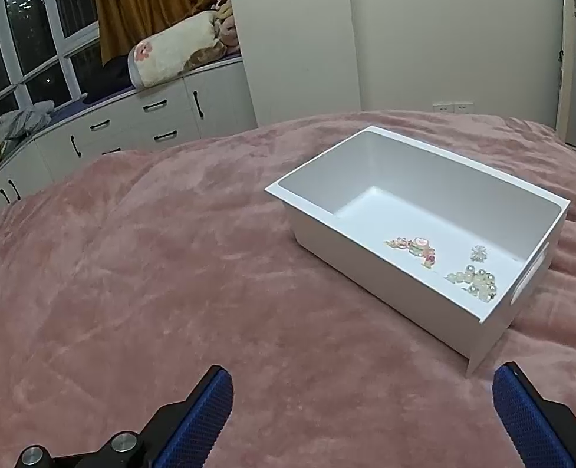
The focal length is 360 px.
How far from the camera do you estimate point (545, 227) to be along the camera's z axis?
1.025 ft

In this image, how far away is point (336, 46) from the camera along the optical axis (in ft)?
3.576

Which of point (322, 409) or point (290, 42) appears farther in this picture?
point (290, 42)

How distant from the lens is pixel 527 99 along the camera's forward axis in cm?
117.2

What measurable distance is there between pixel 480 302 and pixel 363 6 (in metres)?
1.169

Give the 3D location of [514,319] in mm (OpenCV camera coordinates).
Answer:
(231, 85, 312)

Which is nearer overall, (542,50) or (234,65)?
(542,50)

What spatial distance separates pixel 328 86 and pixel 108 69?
1305mm

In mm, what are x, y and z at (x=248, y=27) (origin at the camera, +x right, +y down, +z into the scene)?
(-161, -686, 1067)

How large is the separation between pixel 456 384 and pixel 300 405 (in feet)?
0.473

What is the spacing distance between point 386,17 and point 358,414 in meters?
1.233

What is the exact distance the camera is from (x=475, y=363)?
277mm

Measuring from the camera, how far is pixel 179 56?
1.415 m

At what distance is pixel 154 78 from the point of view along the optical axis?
1.463 metres

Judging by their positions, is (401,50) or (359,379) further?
(401,50)

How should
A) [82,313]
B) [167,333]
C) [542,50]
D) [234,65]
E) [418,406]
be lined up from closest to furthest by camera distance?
[418,406] < [167,333] < [82,313] < [542,50] < [234,65]

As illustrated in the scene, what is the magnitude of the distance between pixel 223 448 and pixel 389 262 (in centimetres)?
23.0

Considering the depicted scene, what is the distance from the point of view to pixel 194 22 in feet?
4.463

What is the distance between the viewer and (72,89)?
2095 mm

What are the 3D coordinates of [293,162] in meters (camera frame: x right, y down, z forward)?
(0.007, -0.123, 0.618)

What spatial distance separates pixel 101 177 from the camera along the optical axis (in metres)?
0.721

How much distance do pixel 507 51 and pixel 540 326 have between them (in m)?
1.247

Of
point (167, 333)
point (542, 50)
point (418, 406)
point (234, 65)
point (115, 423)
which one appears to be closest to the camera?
point (418, 406)
